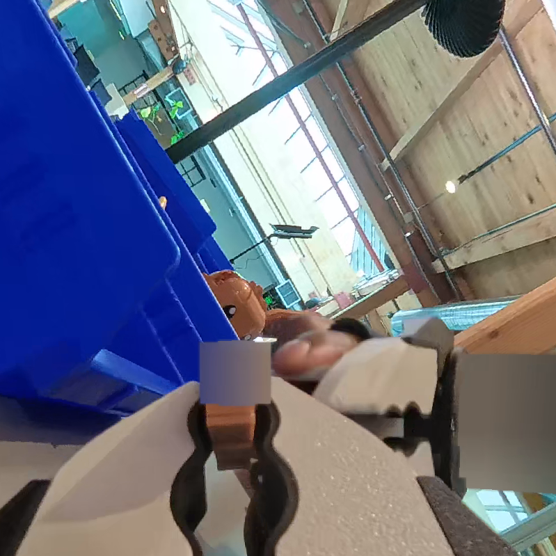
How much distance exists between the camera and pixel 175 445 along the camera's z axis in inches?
3.84

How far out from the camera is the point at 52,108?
0.238m

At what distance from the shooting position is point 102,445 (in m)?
0.096

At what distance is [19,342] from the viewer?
216 millimetres
